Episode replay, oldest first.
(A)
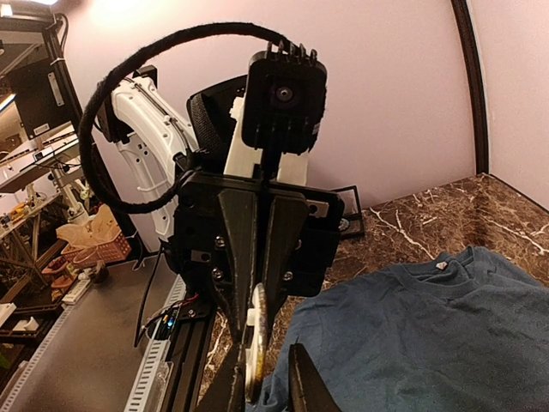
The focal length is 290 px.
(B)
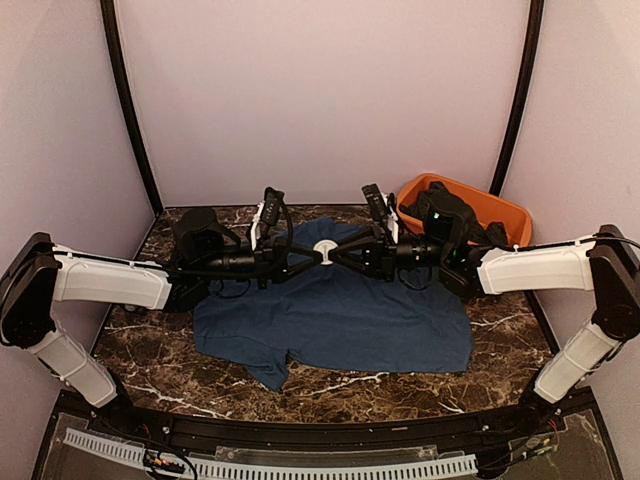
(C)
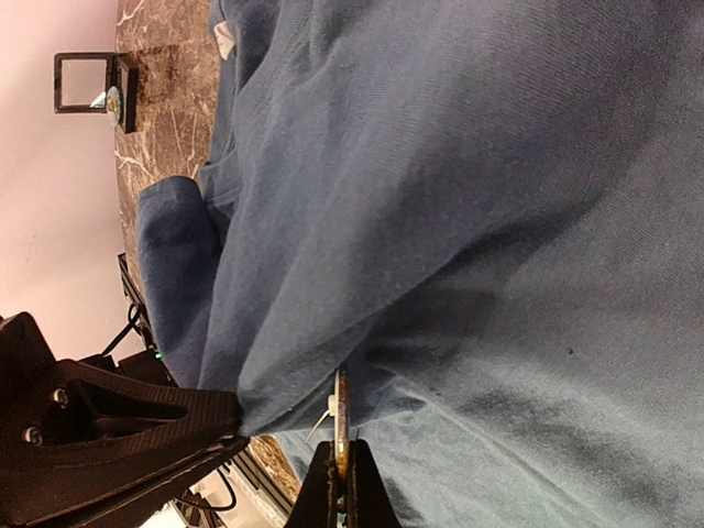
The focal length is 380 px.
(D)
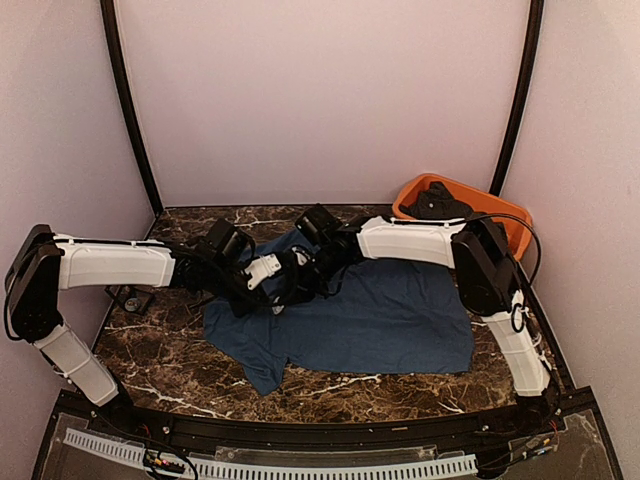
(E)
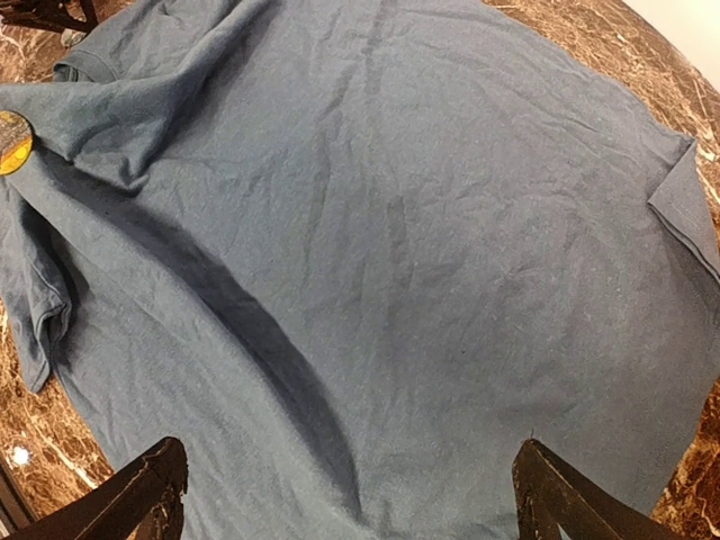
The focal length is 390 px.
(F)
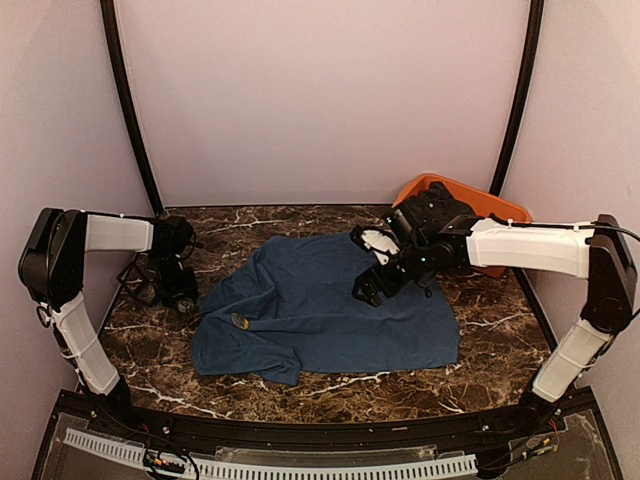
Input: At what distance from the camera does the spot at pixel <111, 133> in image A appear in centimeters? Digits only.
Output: 41.0
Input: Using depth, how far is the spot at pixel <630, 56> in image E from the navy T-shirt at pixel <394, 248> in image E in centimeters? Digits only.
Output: 28.3
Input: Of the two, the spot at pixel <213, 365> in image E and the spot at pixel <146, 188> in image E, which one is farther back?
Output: spot at pixel <146, 188> in image E
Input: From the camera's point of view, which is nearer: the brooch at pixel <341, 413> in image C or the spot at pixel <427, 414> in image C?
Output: brooch at pixel <341, 413> in image C
